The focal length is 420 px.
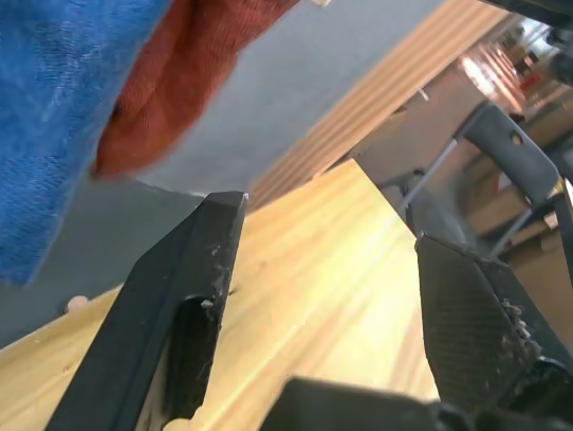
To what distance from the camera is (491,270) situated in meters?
0.08

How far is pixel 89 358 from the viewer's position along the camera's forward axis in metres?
0.05

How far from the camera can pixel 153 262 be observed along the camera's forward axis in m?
0.07

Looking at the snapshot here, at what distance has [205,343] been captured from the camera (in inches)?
2.56

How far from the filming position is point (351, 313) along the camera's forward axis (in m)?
0.39

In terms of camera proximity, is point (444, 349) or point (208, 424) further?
point (208, 424)

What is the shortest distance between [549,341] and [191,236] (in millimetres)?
61

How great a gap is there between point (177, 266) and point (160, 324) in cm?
1.1

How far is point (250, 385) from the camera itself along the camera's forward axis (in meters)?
0.30

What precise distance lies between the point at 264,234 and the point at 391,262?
0.17 meters

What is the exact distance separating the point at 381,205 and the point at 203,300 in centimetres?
49.8

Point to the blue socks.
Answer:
(40,90)

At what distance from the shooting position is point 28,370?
0.769 feet

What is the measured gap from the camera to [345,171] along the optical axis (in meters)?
0.54

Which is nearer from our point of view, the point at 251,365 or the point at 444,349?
the point at 444,349

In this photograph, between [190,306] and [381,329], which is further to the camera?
[381,329]

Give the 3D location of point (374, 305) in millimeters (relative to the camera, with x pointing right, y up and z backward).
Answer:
(89, -91, -418)

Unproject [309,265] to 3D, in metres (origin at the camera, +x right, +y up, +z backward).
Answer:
(0.022, -0.048, -0.404)
